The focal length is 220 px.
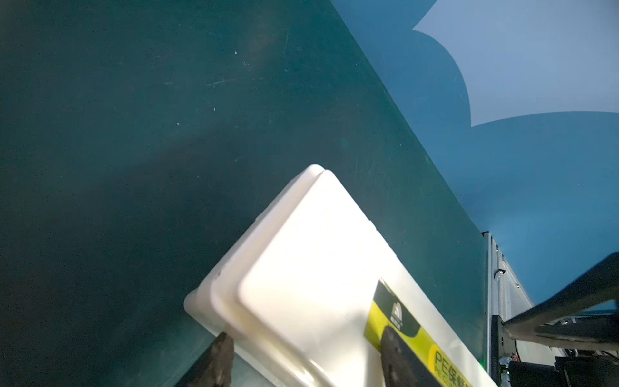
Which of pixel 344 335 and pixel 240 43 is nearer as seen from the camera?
pixel 344 335

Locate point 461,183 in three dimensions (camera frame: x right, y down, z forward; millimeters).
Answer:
(322, -46, 447)

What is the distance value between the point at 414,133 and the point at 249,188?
0.393m

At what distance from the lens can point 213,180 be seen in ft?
0.545

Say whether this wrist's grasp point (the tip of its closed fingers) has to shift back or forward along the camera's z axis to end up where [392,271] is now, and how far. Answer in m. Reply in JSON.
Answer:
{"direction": "forward", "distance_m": 0.029}

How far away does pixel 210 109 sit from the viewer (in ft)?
0.595

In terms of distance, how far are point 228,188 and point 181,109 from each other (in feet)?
0.221

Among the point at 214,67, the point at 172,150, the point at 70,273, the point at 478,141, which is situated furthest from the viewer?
the point at 478,141

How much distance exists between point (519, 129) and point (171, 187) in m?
0.509

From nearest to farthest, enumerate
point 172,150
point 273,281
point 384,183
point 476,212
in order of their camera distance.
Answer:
point 273,281 < point 172,150 < point 384,183 < point 476,212

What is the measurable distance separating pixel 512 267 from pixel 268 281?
0.659m

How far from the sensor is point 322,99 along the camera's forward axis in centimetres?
27.5

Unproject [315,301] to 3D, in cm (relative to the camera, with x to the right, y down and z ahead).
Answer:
(0.4, 3.6, 9.0)

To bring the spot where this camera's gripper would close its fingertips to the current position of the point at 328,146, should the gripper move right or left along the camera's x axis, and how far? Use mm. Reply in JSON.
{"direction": "right", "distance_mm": 26}

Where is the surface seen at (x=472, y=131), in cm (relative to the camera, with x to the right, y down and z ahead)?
(30.2, -13.1, 39.3)

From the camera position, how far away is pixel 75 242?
115mm

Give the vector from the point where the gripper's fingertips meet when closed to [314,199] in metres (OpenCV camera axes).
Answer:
(0.004, -0.054, 0.010)

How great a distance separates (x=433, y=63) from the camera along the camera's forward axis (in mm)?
368

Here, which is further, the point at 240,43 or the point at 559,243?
the point at 559,243

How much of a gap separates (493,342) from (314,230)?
43.9cm

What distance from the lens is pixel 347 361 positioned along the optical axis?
0.294 ft

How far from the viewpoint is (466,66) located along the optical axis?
13.82 inches

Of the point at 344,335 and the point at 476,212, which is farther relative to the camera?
the point at 476,212

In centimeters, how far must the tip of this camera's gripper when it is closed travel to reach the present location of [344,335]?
1.7

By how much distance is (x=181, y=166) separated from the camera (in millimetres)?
156

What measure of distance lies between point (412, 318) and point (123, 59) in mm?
248

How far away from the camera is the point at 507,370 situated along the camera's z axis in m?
0.340
